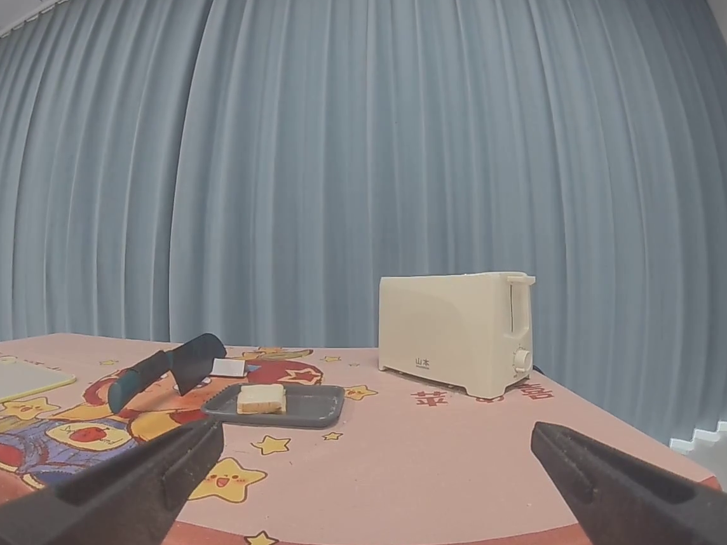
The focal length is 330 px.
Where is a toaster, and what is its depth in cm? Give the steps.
Location: (454, 329)
Edge pixels: (456, 275), (456, 385)
Size in pixels = 385 - 275 = 110 px
Actual size ≈ 14.7 cm
Depth = focal length × actual size / size in pixels = 330 × 14.7 / 110 = 44.1 cm
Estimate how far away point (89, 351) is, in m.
0.56
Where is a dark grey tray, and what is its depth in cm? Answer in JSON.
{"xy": [314, 407], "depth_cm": 36.4}
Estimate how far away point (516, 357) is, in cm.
41.3
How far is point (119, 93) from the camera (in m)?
1.26
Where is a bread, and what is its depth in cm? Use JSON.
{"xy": [255, 397], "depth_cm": 33.8}
